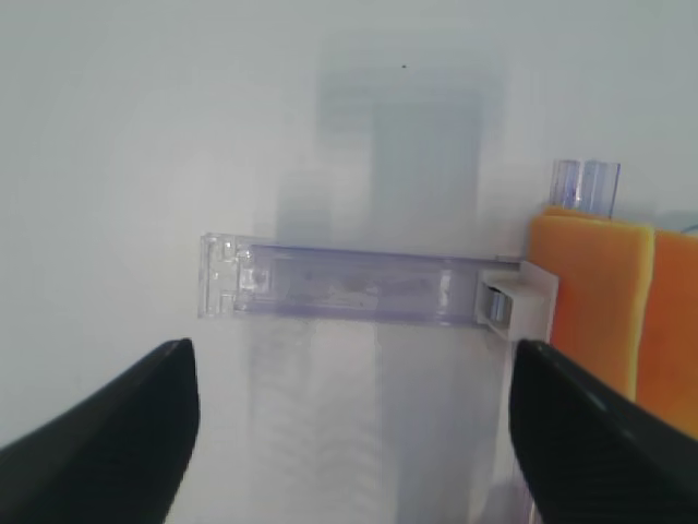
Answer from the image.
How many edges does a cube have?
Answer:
Twelve edges
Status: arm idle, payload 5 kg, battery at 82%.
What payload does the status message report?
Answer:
The reported payload is 5 kg.
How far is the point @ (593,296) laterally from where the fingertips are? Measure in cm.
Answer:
8.6 right
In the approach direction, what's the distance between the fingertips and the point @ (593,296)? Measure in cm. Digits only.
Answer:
6.6
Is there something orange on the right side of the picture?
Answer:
Yes, there is.
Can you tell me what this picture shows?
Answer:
A long clear plastic piece with a white part at one end lies on a pale surface beside some soft-looking orange items, with two black gripper fingers in the foreground.
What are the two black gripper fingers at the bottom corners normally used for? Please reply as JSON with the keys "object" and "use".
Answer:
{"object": "black gripper fingers", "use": "grasping and holding objects"}
